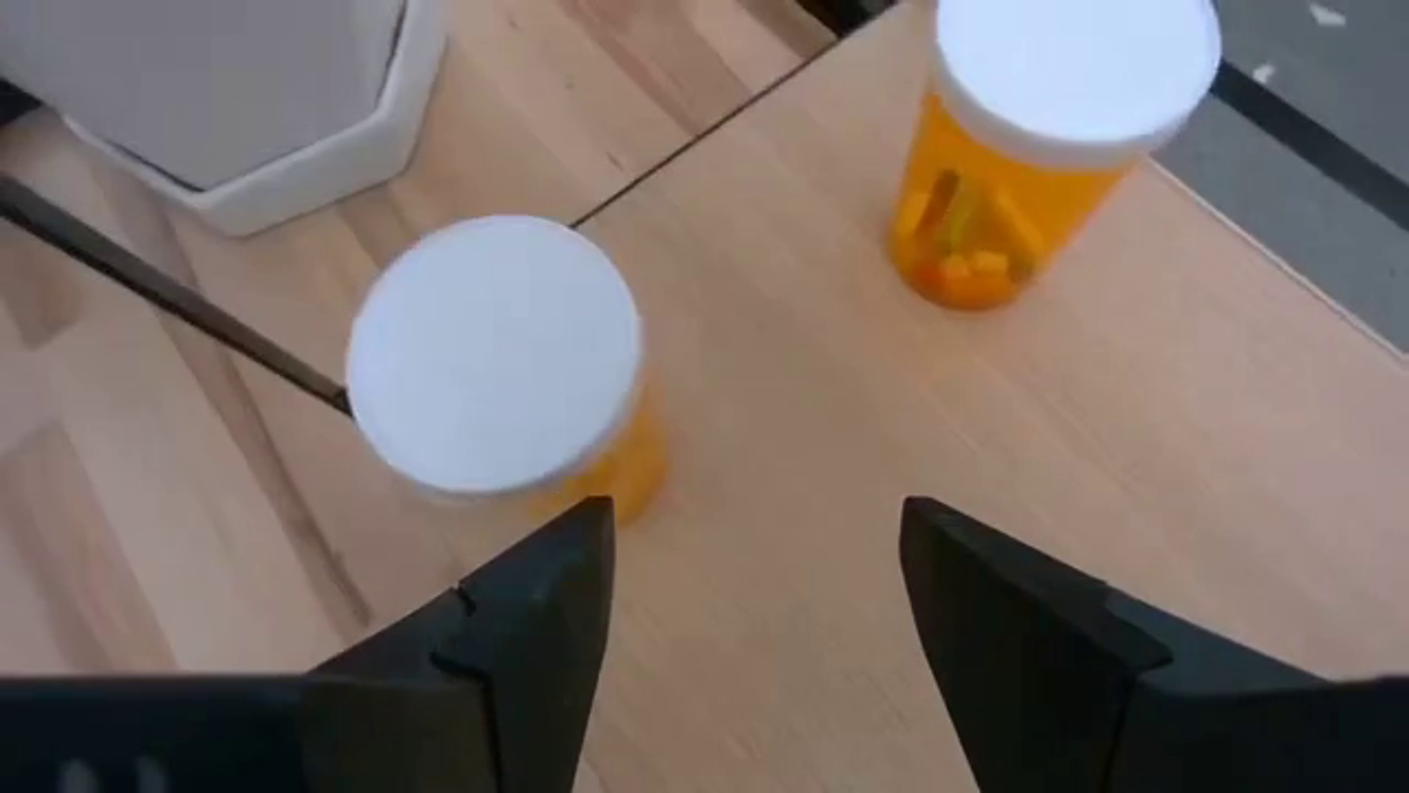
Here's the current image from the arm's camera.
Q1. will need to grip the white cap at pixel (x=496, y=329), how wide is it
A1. 4.5 centimetres

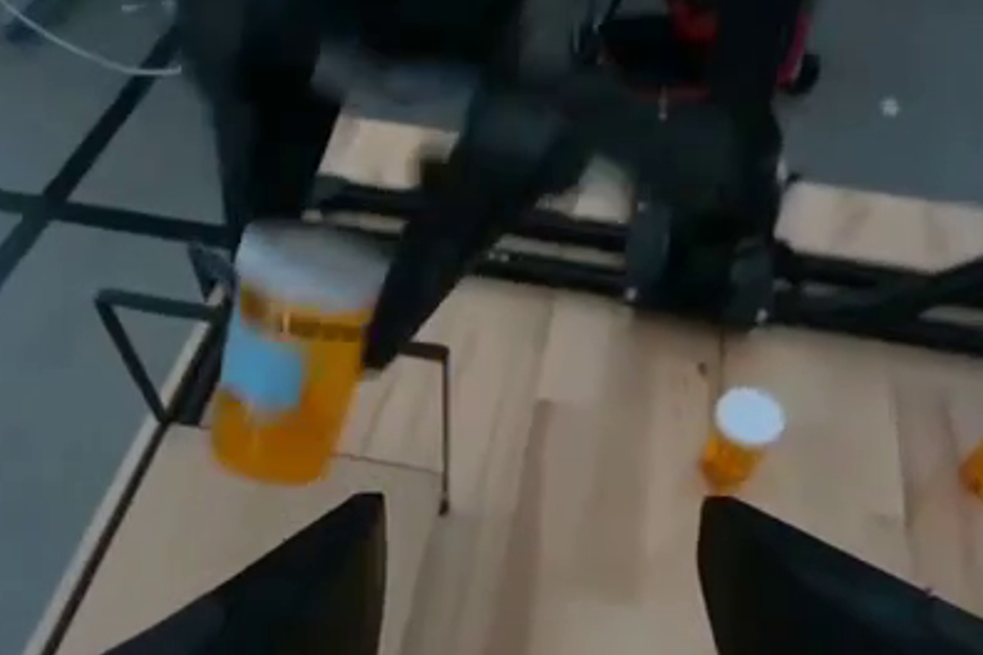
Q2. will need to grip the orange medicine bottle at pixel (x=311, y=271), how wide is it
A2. 3.9 centimetres

